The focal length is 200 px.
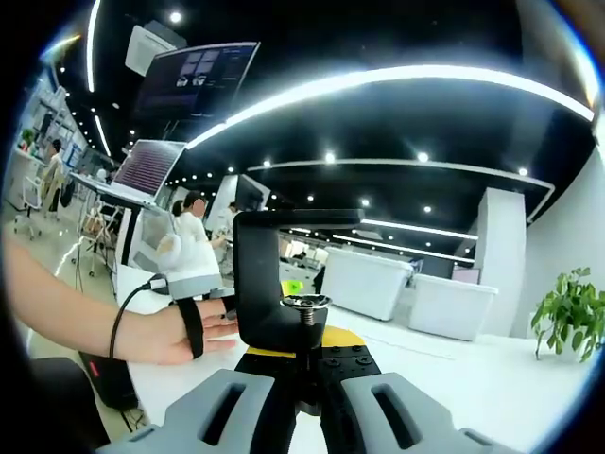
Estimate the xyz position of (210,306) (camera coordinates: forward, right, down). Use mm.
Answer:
(193, -115, 90)

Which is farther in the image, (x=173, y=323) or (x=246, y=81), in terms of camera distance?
(x=246, y=81)

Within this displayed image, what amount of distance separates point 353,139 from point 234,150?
8.809ft

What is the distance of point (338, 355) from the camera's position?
0.07m

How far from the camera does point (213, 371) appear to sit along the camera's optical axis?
7.09 inches

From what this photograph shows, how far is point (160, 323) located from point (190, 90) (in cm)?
77.6

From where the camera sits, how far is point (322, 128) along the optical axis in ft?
9.35

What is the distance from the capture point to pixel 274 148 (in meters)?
3.72

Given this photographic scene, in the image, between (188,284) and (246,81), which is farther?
(246,81)

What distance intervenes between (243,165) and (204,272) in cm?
497.8

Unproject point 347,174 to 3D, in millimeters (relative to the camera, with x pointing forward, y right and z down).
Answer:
(3977, 740, -1102)

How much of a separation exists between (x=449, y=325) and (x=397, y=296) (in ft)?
0.92

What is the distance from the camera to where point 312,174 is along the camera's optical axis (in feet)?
14.38

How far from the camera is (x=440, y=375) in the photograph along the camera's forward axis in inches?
10.44

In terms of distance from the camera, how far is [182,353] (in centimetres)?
16.1

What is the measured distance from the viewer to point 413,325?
69.6cm

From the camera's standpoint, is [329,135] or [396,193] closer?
[329,135]

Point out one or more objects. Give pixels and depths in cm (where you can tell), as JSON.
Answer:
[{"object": "black C-shaped fixture", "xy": [273, 279], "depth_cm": 9.6}, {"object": "potted plant", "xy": [567, 317]}, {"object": "white tabletop", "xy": [492, 369]}, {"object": "screw", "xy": [305, 305]}]
